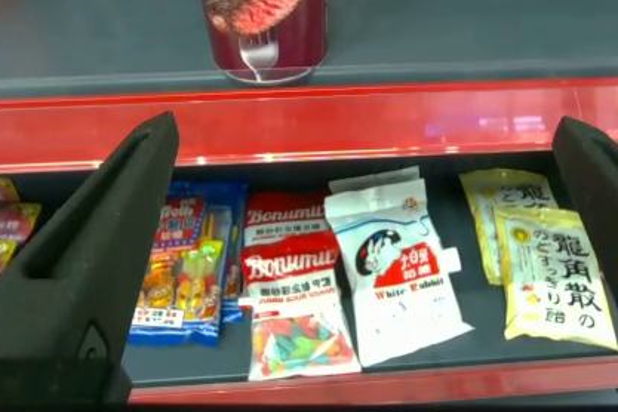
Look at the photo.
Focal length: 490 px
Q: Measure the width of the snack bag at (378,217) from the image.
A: 12.3 centimeters
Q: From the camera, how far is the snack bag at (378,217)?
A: 65.2 centimeters
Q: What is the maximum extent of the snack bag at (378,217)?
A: 21.1 centimeters
